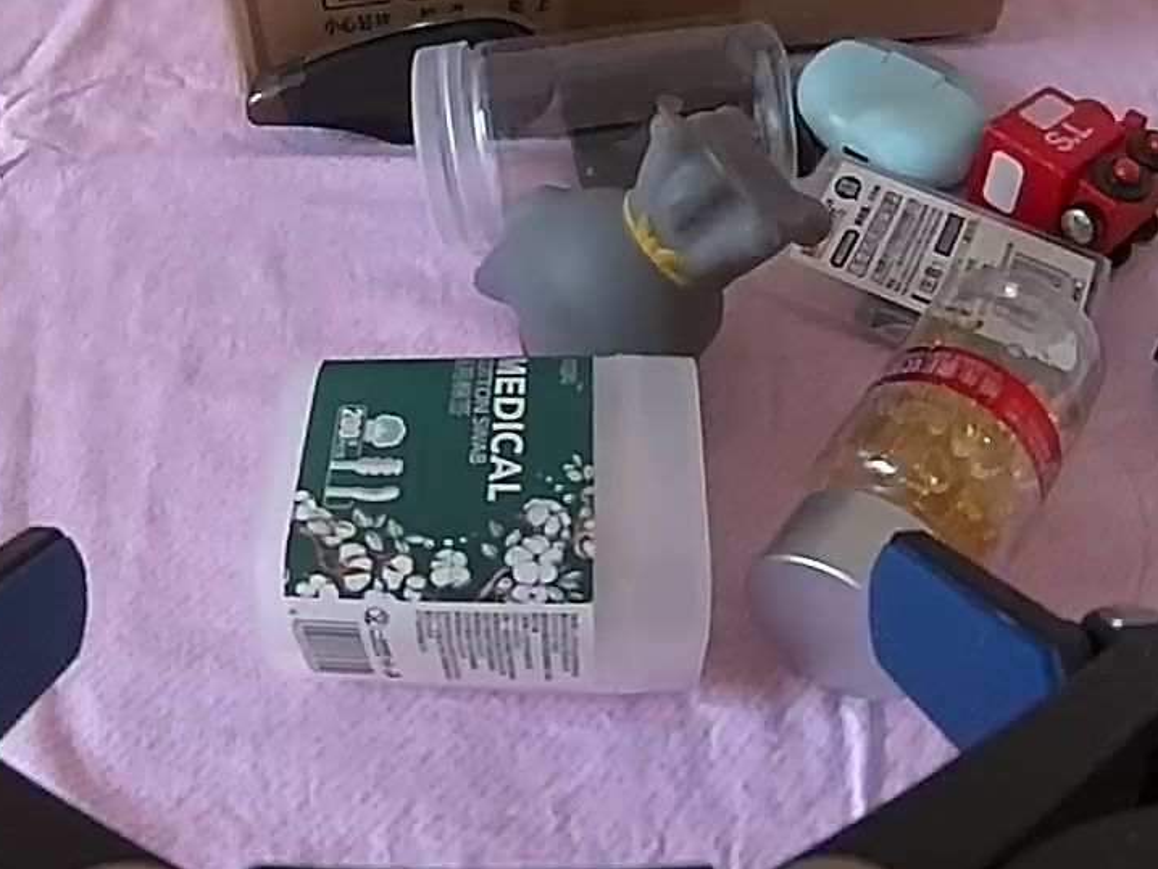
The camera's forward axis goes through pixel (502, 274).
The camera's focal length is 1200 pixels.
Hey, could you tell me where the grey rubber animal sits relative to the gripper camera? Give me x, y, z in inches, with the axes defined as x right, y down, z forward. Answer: (1.3, 0.0, 9.9)
